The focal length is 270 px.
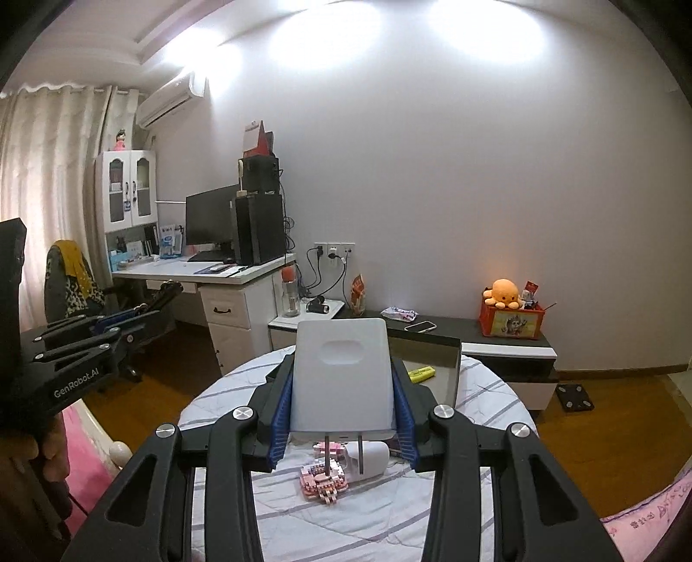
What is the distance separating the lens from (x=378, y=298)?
4.968ft

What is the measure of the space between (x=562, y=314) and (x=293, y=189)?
1779 mm

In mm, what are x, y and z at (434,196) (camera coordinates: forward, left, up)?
(1241, -479, 509)

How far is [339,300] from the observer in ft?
5.214

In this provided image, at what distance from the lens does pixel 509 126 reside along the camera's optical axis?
97.6 centimetres

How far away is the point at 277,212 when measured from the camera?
1403mm

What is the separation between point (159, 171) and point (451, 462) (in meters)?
2.646

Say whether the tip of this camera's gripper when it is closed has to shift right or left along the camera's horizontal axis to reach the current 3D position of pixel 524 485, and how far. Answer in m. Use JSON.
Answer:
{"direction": "right", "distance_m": 0.044}

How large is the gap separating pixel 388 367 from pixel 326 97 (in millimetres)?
1616

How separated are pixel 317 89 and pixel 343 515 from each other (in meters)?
1.759

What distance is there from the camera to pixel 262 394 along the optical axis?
0.290 ft

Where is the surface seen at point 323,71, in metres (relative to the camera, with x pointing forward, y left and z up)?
(1.158, 0.105, 1.330)

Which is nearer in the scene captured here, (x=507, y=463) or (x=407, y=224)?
(x=507, y=463)

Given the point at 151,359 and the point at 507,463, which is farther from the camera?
the point at 151,359

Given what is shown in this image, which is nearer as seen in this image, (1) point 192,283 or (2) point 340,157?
(1) point 192,283

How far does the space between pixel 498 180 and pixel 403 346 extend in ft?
3.731

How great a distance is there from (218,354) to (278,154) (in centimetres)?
120.8

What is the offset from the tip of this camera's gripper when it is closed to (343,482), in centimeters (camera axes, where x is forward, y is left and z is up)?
(12.1, -0.2, -17.6)

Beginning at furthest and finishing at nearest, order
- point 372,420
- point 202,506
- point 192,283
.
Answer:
point 192,283 > point 202,506 > point 372,420

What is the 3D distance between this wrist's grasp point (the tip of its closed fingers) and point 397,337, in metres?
0.406

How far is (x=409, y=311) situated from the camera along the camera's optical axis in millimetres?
1462

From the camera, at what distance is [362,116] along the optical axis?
120.3 cm

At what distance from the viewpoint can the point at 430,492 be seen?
232 mm

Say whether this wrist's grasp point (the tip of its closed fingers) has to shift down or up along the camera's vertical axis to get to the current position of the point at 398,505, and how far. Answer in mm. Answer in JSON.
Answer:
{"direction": "down", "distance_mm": 194}

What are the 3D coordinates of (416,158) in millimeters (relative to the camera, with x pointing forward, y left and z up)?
(1203, -386, 706)

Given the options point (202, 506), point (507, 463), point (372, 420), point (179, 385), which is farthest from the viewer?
point (179, 385)

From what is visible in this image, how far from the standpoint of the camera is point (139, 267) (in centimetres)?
161.0
